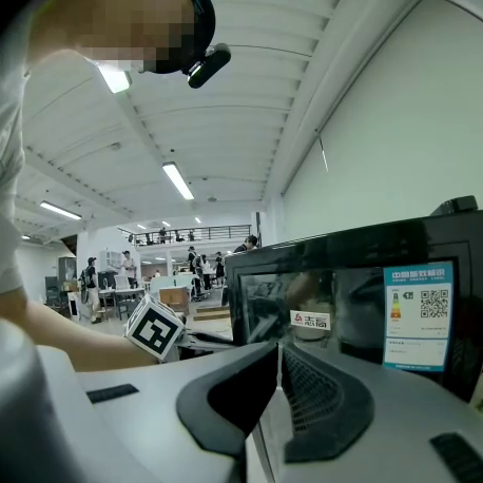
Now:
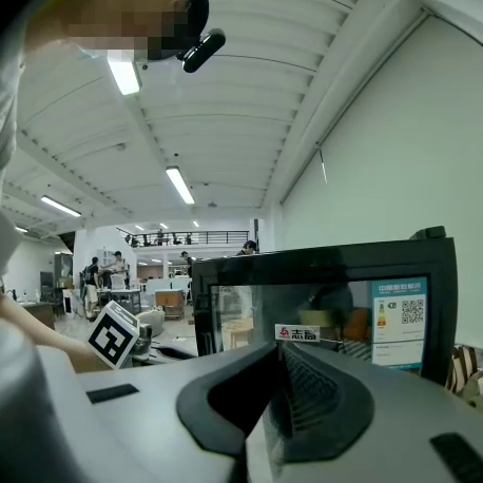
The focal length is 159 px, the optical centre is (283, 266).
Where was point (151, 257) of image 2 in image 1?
[154, 256]
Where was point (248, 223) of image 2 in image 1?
[249, 216]
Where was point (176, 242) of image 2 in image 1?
[179, 239]
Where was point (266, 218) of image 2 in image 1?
[267, 211]
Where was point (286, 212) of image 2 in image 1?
[287, 203]
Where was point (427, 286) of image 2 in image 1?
[453, 273]
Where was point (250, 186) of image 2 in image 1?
[250, 178]
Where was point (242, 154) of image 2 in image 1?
[239, 146]
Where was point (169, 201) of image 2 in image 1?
[168, 199]
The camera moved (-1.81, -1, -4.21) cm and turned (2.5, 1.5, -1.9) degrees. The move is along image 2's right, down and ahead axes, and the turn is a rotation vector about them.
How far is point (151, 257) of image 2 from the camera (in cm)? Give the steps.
Same point in image 1: (154, 256)
Lens distortion: too large to triangulate
Depth by eye ≈ 433.3 cm
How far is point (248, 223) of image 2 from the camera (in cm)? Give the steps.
Same point in image 1: (249, 216)
Lens distortion: small
With the camera's turn undone = (249, 216) rotated by (-2.5, -1.5, 1.9) degrees = (247, 222)
Parallax in x = 247 − 248 = -1 px, too small to triangulate
Depth by eye ≈ 435.0 cm
